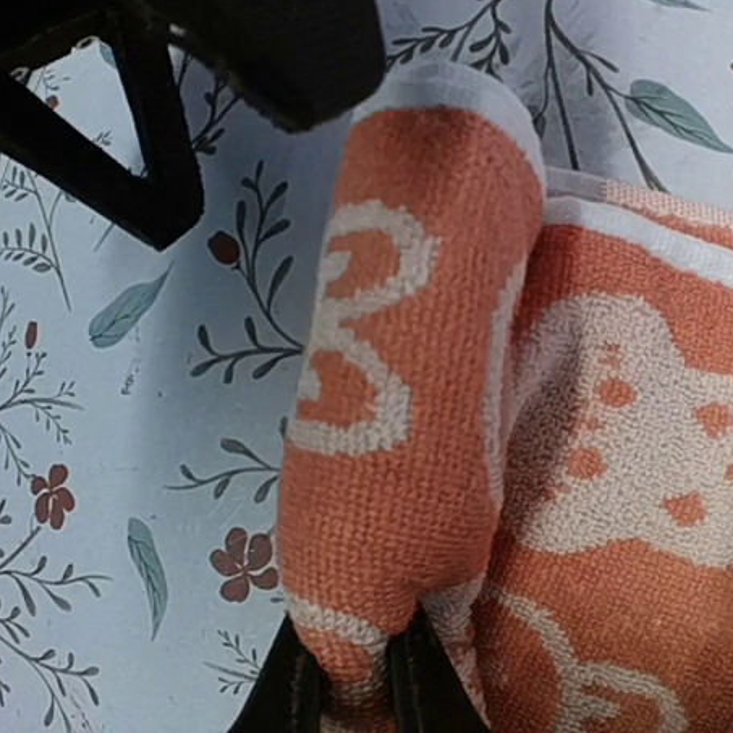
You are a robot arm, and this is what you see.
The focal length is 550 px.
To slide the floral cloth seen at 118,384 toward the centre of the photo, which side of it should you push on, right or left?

left

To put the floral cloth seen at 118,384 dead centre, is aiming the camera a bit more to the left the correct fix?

yes

